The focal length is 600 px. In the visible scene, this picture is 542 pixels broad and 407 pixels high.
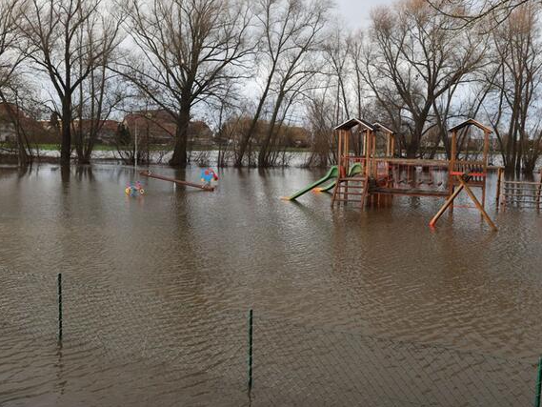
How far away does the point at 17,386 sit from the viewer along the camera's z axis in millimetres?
5281

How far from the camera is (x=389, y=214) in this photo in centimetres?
1811

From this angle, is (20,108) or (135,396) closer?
(135,396)

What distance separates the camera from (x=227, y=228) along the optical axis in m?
14.6

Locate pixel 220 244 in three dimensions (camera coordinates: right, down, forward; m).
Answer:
(-1.03, 0.84, 12.31)

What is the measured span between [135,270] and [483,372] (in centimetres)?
585

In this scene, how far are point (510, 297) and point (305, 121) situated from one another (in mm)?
45504

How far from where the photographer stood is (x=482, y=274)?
9972mm

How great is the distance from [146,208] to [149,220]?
2831 mm

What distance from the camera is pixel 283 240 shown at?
509 inches

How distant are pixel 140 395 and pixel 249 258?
5775 mm

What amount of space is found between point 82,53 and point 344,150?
29.6 metres

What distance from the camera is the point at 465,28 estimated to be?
17.7 ft

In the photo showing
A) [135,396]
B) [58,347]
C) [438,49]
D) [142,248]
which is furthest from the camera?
[438,49]

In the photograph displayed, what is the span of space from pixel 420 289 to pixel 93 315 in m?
4.64

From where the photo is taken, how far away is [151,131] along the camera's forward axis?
174 ft

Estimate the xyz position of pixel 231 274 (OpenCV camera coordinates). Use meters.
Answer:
(-0.62, 1.14, 9.54)

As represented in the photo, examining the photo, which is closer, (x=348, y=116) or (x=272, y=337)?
(x=272, y=337)

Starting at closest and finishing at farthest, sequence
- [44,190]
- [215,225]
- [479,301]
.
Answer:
1. [479,301]
2. [215,225]
3. [44,190]

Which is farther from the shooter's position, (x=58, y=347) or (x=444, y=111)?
(x=444, y=111)

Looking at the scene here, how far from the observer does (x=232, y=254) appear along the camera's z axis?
1128 cm

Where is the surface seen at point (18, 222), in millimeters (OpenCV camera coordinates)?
(-5991, 454, 14428)

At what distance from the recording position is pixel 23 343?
6246mm
